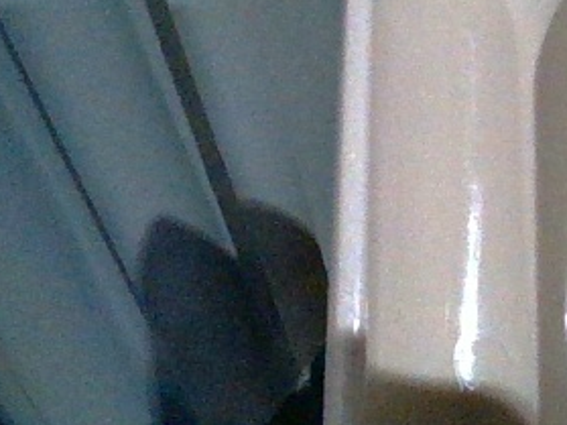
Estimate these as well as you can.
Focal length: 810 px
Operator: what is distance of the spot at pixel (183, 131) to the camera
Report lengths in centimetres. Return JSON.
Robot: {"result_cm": 79.3}
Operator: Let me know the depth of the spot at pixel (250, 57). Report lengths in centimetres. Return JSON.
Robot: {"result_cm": 70.4}
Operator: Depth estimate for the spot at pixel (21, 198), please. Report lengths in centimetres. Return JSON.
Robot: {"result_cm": 83.2}
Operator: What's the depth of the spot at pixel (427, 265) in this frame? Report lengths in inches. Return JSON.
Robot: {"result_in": 3.4}
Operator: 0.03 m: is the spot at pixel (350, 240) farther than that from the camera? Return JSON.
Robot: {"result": true}
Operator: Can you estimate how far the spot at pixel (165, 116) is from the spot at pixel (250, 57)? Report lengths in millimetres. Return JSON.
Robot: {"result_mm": 119}
